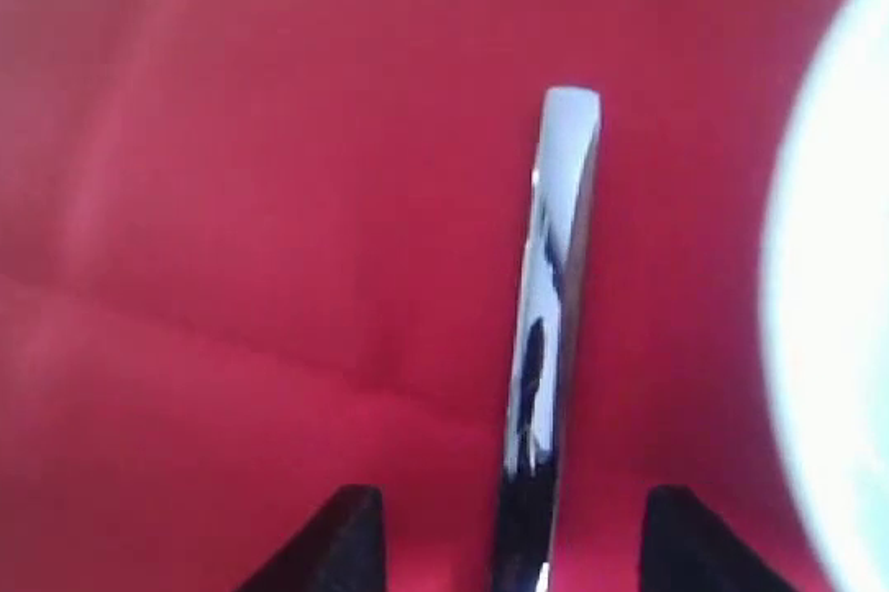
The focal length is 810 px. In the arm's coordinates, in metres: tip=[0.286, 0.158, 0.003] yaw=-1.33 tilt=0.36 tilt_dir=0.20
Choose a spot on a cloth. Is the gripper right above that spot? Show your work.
Cloth: pixel (259, 163)
Spot straight below the gripper: (517, 527)
Gap right in the picture ≈ -0.045 m
Gap up in the picture ≈ 0.059 m
Picture right, in the arm's axes = (cos(yaw), sin(yaw)) = (cos(-1.33), sin(-1.33)) = (0.238, -0.971)
Picture up, in the arm's axes = (-sin(yaw), cos(yaw)) = (0.971, 0.238)
Move = gap right × picture right + gap up × picture up = -0.045 × (0.238, -0.971) + 0.059 × (0.971, 0.238) = (0.047, 0.058) m
New position = tip + move = (0.286, 0.158) + (0.047, 0.058) = (0.333, 0.216) m
Distance to move = √(0.047² + 0.058²) = 0.075 m
Lined up (within 0.02 m)? 0.075 ≥ 0.02, so no
